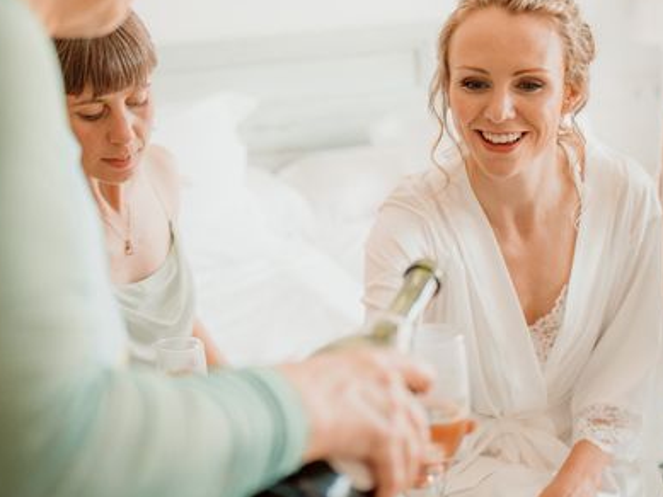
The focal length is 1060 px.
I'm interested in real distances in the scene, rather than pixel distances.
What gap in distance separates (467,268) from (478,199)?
0.49 feet

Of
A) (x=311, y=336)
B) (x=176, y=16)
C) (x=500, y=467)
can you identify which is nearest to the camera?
(x=500, y=467)

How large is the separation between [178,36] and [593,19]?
1.89 m

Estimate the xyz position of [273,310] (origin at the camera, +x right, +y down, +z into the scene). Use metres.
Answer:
(-0.16, 0.17, 2.99)

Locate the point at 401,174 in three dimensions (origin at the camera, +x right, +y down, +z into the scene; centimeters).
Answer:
(26, -28, 395)

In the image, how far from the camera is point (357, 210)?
3.81 m

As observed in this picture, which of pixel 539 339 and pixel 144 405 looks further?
pixel 539 339

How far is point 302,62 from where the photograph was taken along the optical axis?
13.5 feet

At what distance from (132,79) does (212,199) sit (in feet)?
5.29

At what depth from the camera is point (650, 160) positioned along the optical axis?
4.83 metres

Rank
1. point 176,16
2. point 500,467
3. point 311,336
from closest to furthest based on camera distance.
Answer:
point 500,467 < point 311,336 < point 176,16

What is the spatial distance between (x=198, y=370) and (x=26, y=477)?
38.2 inches

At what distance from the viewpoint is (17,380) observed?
60cm

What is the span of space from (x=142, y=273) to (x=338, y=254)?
1604mm

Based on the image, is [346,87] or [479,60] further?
[346,87]

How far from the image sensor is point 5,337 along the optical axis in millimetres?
596

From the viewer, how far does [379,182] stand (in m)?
3.88

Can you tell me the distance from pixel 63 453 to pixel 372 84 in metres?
3.70

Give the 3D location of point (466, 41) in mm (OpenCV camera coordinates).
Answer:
(244, -375, 1895)

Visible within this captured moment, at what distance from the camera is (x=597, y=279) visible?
191cm

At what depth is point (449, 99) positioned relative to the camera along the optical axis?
1.98 m

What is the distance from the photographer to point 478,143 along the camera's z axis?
1.90 meters

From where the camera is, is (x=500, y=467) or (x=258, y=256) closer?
(x=500, y=467)
